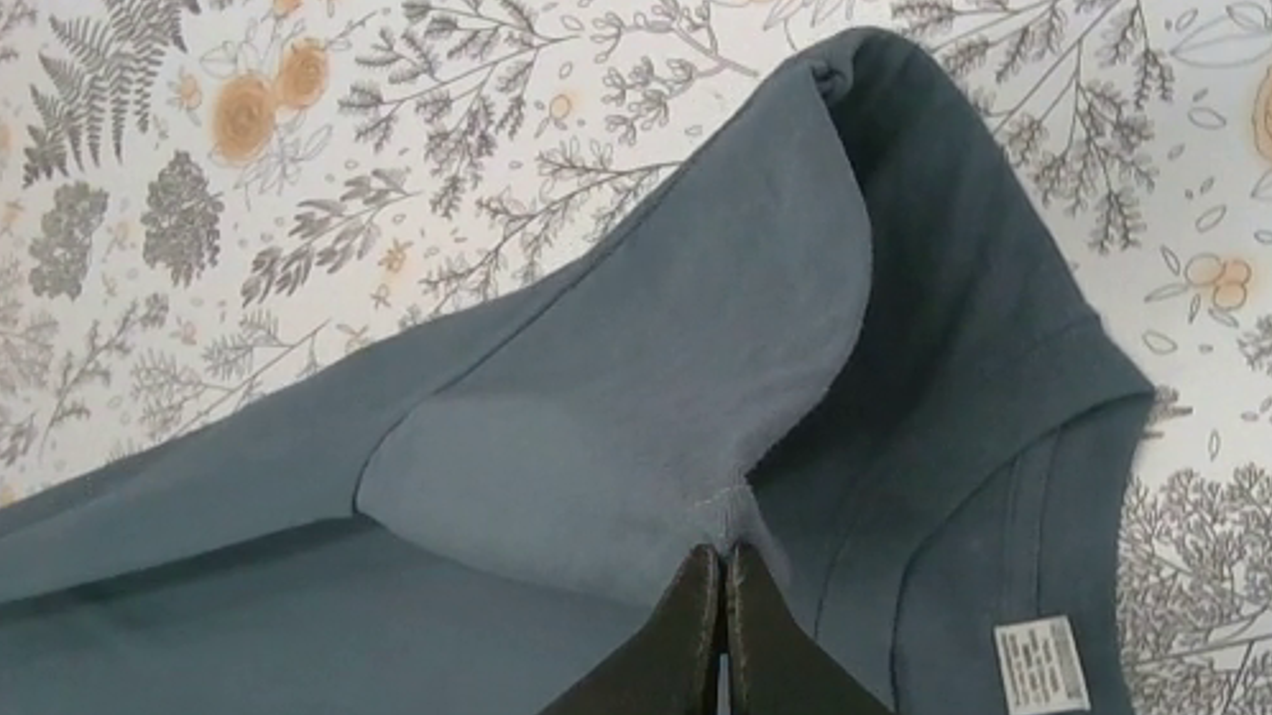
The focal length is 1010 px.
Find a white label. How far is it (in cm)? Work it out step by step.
Pixel: (1043, 675)
Edge pixels: (1032, 620), (1050, 713)
Size in the image = √((1050 - 1032)² + (713 - 620)²) = 95 px
True size ≈ 2.6 cm
Distance = focal length · true size / size in the image = 1010 · 2.6 / 95 = 27.6 cm
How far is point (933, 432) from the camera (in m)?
0.30
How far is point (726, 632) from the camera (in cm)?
11.3
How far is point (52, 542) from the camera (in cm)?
43.0
